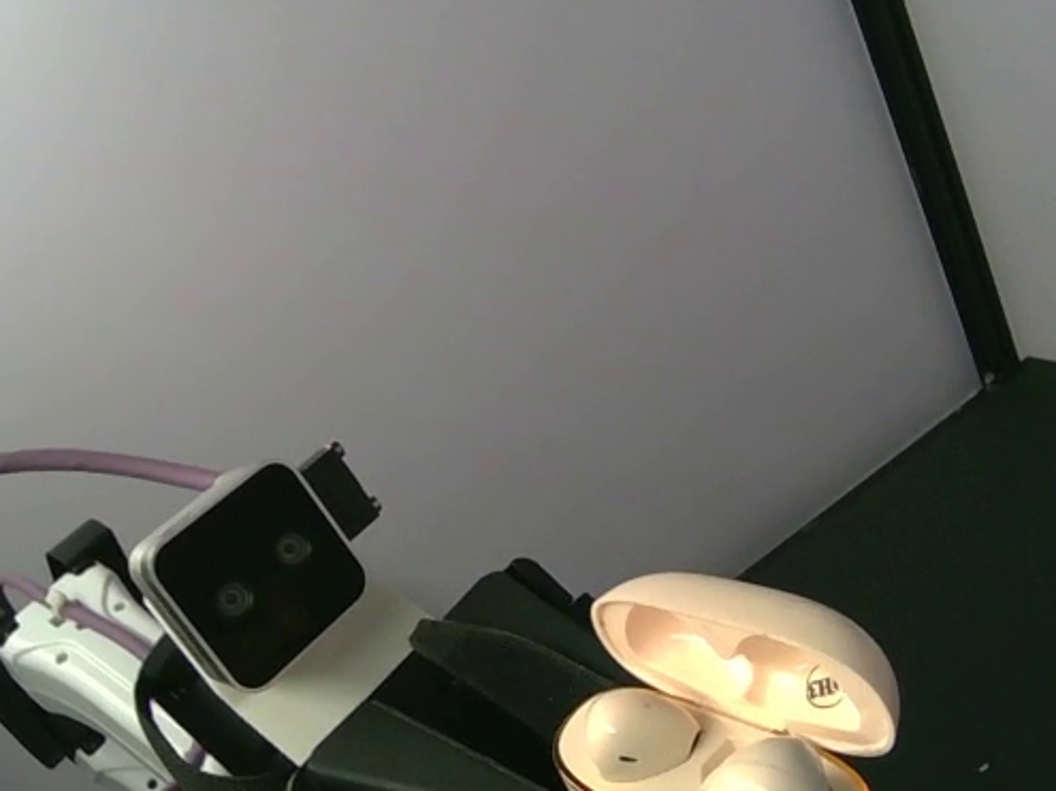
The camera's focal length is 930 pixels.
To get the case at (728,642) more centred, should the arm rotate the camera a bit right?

yes

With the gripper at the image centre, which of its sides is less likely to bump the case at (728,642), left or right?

left

